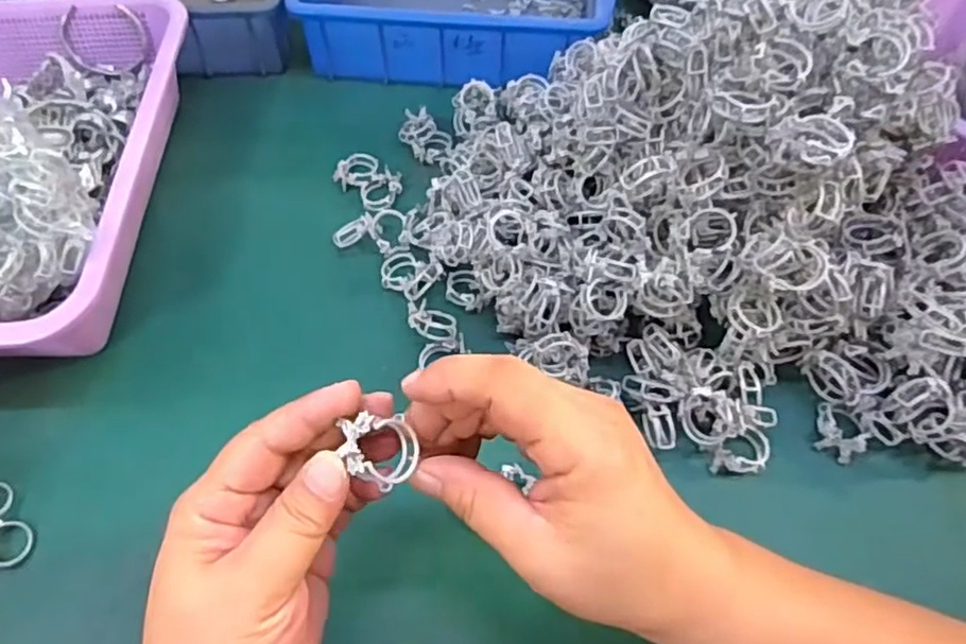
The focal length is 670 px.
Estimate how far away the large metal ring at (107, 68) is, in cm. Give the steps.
Endpoints: (60, 40), (151, 41)
Real span ≈ 7.0 cm
Span in pixels = √((151 - 60)² + (41 - 40)²) = 91 px
Distance from the camera = focal length · real span / span in pixels = 670 · 7.0 / 91 = 51.5 cm
